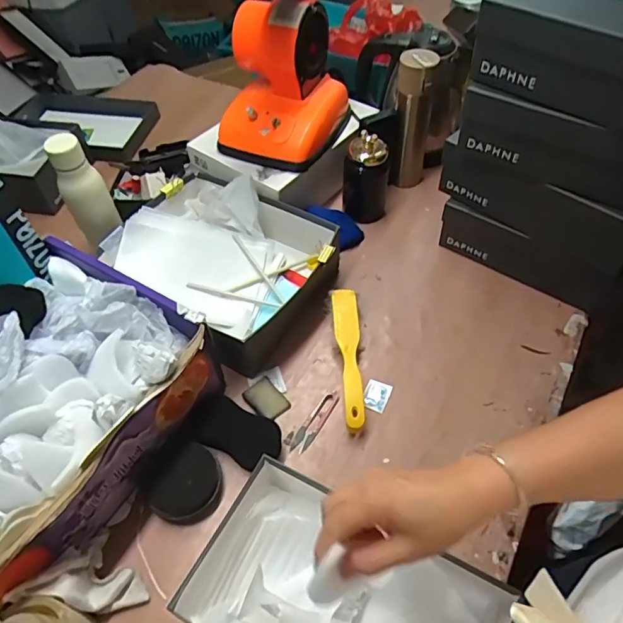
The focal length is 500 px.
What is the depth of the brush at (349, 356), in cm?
73.2
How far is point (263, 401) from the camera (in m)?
0.709
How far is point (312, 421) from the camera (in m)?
0.689
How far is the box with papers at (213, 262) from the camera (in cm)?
81.0
